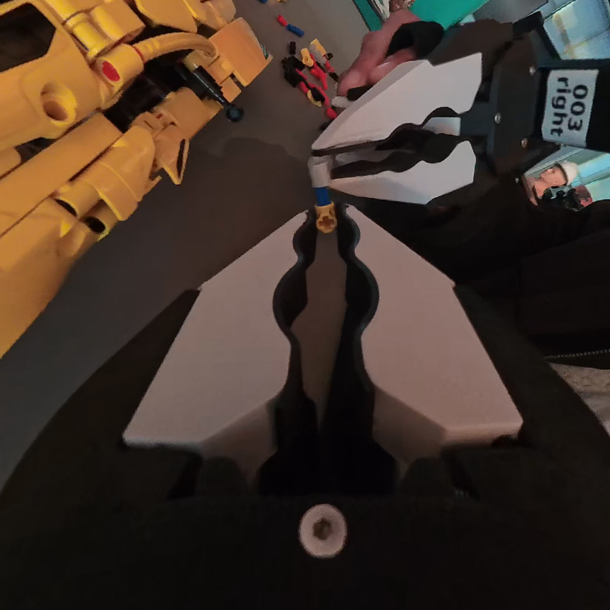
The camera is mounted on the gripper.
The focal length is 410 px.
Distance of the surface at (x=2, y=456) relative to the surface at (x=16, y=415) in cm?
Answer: 1.0 cm
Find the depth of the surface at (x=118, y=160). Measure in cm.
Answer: 10.9 cm
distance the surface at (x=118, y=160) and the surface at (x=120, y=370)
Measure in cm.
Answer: 6.1 cm
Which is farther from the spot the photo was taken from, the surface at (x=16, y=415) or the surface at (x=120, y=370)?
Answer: the surface at (x=16, y=415)
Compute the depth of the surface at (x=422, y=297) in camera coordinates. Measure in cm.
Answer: 9.1 cm
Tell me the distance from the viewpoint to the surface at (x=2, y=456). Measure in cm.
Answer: 11.7 cm
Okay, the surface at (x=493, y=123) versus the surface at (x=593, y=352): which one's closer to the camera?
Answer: the surface at (x=493, y=123)
